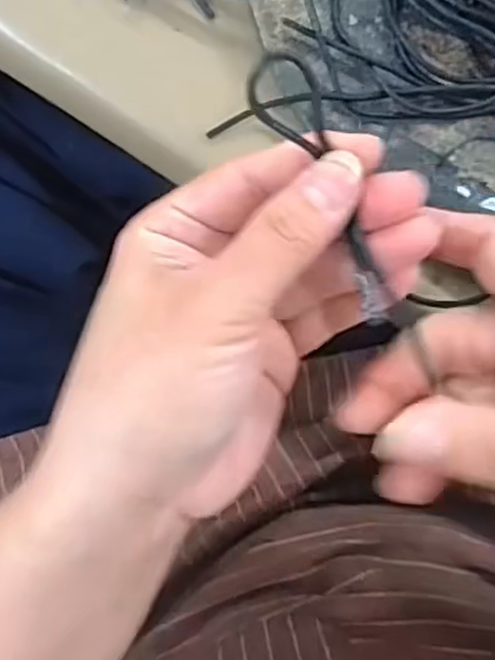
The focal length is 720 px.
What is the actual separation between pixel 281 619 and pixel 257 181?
22.0cm

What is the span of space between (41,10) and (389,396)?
213 mm

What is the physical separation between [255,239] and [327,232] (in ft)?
0.065

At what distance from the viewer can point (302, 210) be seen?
193 mm

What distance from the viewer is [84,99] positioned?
30.5 centimetres

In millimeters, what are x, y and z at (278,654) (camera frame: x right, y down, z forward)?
(12, 134, 335)

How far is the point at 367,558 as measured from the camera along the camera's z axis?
370 millimetres

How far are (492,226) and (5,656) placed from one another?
0.605 ft

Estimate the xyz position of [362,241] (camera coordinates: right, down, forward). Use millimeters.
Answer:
(32, -26, 205)

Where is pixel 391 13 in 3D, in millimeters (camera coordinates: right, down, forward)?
(56, -123, 266)

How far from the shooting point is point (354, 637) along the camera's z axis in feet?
1.100

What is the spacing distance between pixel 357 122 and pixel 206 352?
0.129 meters

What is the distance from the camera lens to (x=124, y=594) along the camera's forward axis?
0.725ft

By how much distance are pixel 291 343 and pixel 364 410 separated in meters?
0.030

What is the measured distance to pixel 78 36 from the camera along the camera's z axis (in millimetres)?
290

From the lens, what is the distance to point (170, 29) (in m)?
0.284

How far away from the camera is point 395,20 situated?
0.267 metres

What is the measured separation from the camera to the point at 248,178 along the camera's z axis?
206 millimetres
